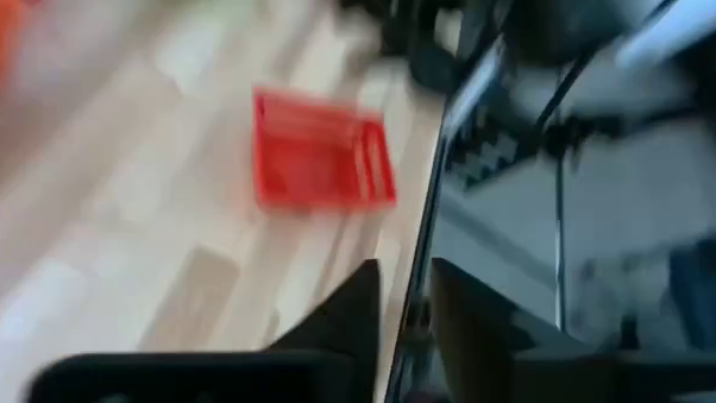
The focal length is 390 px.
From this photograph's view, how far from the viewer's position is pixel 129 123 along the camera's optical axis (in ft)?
1.18

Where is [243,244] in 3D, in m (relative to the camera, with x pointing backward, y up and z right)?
(-0.373, -0.041, -0.110)

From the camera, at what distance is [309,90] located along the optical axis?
0.49 m

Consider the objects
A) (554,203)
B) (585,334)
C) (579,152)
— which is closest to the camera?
(579,152)

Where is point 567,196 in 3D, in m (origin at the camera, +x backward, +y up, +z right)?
(-2.752, 0.034, 1.528)

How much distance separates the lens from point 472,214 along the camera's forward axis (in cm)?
212.3

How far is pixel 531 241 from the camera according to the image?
7.594ft

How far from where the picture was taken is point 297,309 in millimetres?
376

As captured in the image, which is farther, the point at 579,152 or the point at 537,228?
the point at 537,228

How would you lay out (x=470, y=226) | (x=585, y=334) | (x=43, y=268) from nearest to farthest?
1. (x=43, y=268)
2. (x=470, y=226)
3. (x=585, y=334)

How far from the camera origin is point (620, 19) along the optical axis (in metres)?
0.23

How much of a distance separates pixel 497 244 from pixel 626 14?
2.05 metres

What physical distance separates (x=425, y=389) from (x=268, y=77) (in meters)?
0.40

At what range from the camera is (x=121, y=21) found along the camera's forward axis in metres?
0.39

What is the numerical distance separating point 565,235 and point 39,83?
2.80m

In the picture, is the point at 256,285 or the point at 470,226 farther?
the point at 470,226

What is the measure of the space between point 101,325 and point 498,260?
2.07 metres

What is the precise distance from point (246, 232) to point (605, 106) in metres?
0.66

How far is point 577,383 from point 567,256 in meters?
2.80

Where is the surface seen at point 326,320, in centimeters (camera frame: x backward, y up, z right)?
(-6.9, -2.2, -0.6)

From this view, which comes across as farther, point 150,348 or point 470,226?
point 470,226

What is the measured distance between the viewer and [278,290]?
374 millimetres

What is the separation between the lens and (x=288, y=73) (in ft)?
1.59
